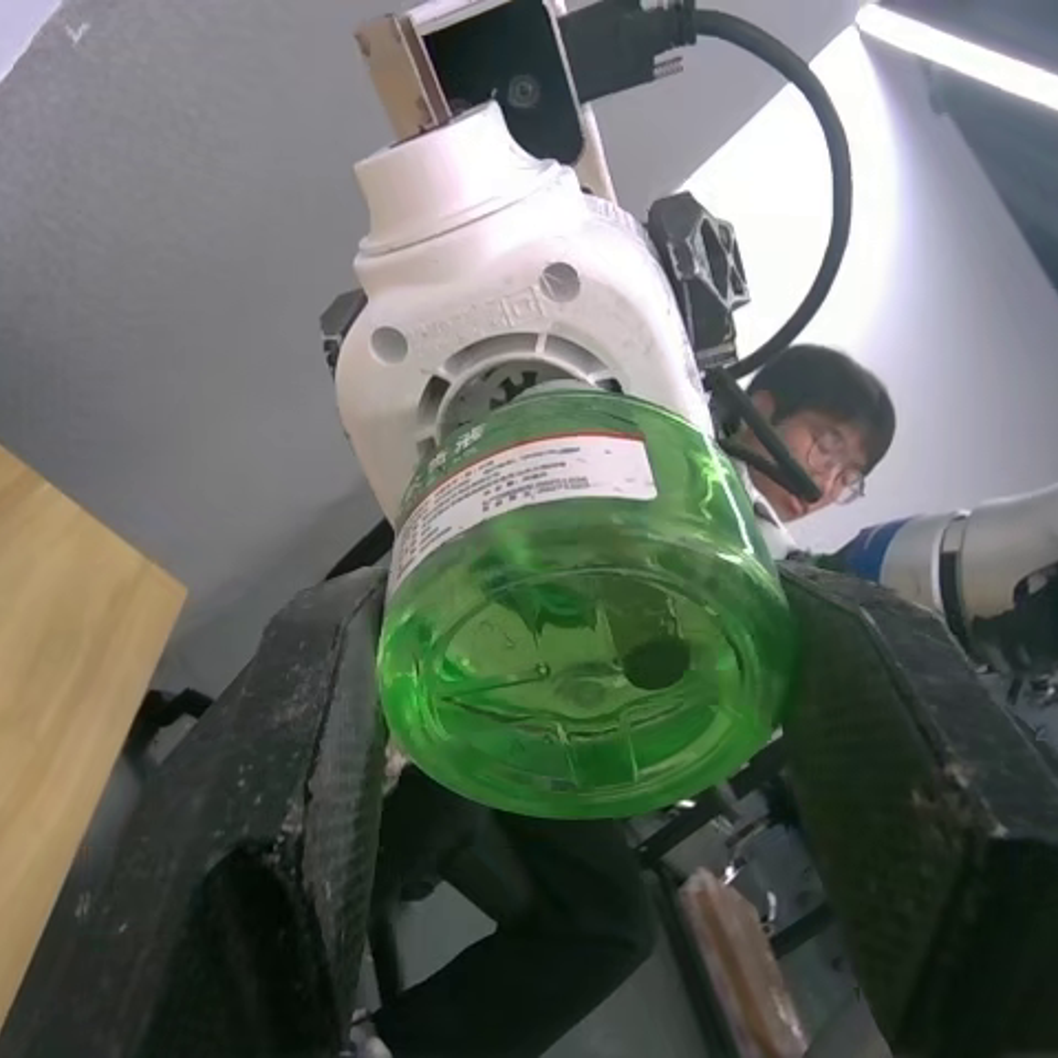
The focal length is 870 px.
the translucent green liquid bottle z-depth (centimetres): 9
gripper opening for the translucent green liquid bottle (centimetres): 4
